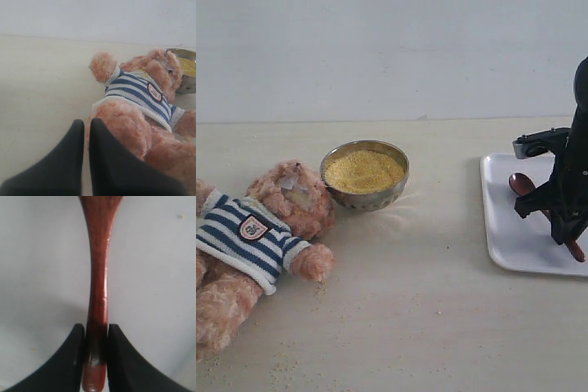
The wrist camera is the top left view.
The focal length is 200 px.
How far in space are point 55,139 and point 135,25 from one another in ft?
1.556

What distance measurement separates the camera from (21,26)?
0.626 meters

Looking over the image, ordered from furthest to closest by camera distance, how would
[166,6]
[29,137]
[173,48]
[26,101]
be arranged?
[166,6]
[173,48]
[26,101]
[29,137]

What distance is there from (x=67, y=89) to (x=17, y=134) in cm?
15.1

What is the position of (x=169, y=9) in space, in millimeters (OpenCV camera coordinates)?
(216, -269, 613)

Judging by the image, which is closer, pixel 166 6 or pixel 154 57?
pixel 154 57

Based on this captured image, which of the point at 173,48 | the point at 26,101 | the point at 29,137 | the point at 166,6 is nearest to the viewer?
the point at 29,137

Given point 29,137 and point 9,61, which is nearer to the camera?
point 29,137

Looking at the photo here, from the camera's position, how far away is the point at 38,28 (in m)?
0.634

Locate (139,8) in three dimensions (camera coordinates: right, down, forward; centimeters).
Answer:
(12.5, -27.0, 60.9)

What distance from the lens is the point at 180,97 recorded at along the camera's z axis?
0.463m

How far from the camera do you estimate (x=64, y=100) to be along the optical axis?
1.348 ft

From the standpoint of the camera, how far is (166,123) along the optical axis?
0.939 feet

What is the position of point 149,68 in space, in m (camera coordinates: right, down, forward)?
(0.089, -0.051, 0.351)

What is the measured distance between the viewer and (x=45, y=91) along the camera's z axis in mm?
428

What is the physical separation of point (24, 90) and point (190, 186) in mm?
349

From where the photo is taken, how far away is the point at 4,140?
31.7cm

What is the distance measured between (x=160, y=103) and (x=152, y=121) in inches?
1.63

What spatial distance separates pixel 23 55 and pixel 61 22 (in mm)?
169

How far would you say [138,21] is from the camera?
635mm

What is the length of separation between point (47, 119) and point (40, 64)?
20.8cm

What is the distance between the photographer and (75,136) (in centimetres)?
10.5

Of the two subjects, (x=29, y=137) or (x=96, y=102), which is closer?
(x=29, y=137)
